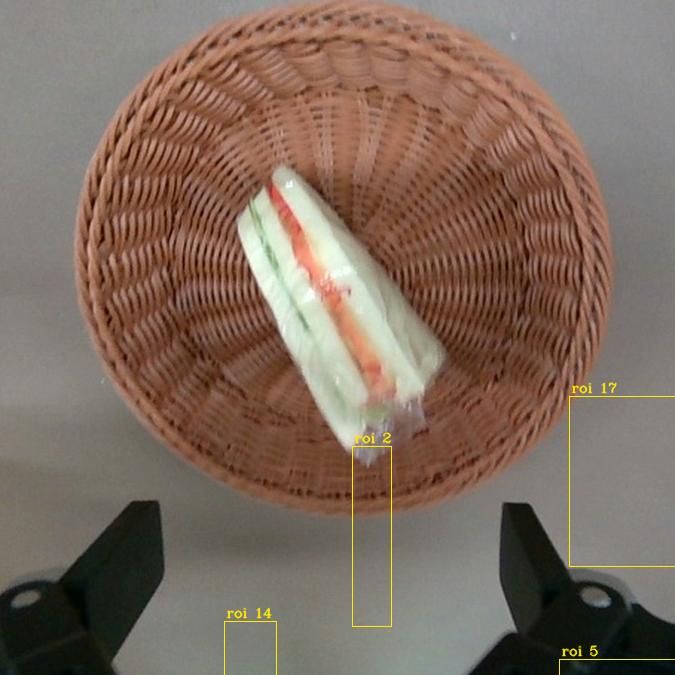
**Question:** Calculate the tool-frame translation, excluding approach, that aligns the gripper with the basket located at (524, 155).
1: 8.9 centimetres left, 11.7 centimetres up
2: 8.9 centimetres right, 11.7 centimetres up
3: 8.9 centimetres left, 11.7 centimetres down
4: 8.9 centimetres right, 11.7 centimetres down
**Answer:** 2

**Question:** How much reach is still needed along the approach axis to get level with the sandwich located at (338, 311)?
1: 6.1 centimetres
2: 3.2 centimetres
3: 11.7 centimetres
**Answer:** 3

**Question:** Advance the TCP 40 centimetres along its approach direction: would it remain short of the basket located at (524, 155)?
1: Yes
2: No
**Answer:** 2

